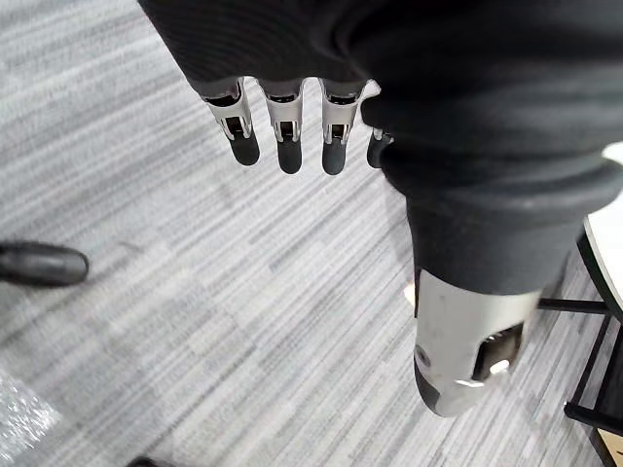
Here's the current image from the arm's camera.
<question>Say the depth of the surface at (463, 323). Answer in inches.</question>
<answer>2.9</answer>
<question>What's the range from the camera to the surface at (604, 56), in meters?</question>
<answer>0.041</answer>
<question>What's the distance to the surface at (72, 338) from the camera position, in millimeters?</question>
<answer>437</answer>
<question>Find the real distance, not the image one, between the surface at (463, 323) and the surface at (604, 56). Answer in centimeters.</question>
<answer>5.7</answer>
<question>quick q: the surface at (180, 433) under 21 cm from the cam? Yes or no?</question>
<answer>No.</answer>
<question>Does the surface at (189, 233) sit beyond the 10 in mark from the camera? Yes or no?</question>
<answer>Yes.</answer>
